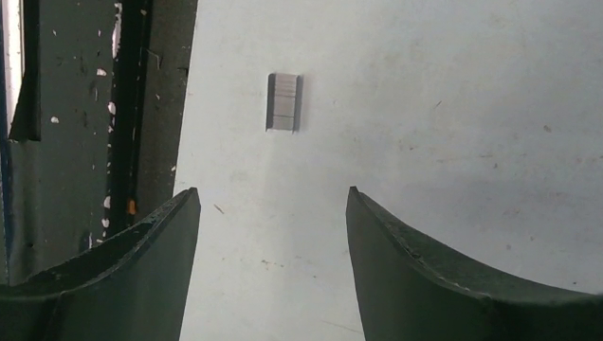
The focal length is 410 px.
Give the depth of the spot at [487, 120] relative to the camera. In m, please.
0.180 m

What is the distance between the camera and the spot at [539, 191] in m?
0.190 m

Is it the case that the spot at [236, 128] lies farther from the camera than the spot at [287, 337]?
nope

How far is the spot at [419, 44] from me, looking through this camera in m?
0.171 m

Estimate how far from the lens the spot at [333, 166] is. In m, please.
0.196 m

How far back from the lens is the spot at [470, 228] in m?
0.201 m

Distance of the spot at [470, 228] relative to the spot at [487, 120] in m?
0.053 m

